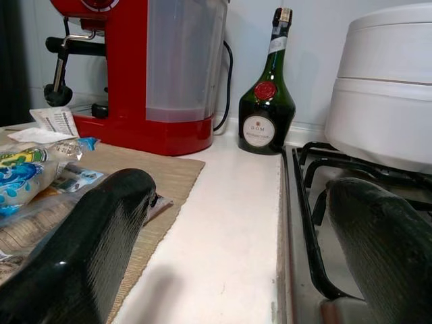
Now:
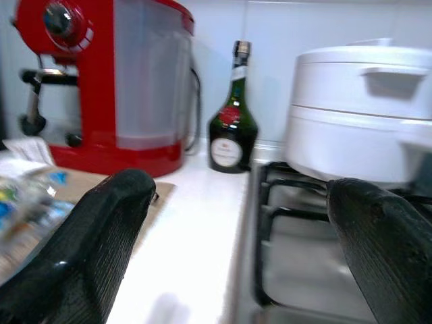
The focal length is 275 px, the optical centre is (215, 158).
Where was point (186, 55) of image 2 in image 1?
[221, 23]
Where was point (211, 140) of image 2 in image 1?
[242, 119]
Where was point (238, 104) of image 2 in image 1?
[275, 78]
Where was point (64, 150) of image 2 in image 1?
[89, 121]
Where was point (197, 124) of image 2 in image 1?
[227, 102]
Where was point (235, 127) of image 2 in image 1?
[271, 104]
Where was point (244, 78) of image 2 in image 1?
[283, 51]
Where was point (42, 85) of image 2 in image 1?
[69, 55]
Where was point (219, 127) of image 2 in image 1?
[252, 104]
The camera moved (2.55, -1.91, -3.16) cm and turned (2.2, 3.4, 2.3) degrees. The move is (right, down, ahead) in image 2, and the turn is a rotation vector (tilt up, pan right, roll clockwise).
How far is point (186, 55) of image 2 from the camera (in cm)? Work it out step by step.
In image 1: (221, 23)
Lens distortion: small
With the camera's turn undone = (221, 23) rotated by (-2.2, -3.4, -2.3) degrees = (200, 36)
Parallax in y = 36 − 55 = -19 px
Pixels from centre = 36 − 158 = -122 px
Depth = (focal length × move down − pixels from centre × move ahead) ÷ parallax = (275 × (-1.91) − (-122) × (-3.16)) ÷ (-19) = (-525.25 − 385.52) ÷ (-19) = -910.77 ÷ (-19) = 47.9 cm
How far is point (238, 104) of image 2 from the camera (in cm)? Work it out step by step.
In image 1: (275, 78)
Lens distortion: small
With the camera's turn undone = (275, 78) rotated by (-2.2, -3.4, -2.3) degrees = (255, 88)
Parallax in x = 255 − 238 = 17 px
Pixels from centre = 255 − 215 = 40 px
Depth = (focal length × move right − pixels from centre × move ahead) ÷ parallax = (275 × 2.55 − 40 × (-3.16)) ÷ 17 = (701.25 − (-126.4)) ÷ 17 = 827.65 ÷ 17 = 48.7 cm
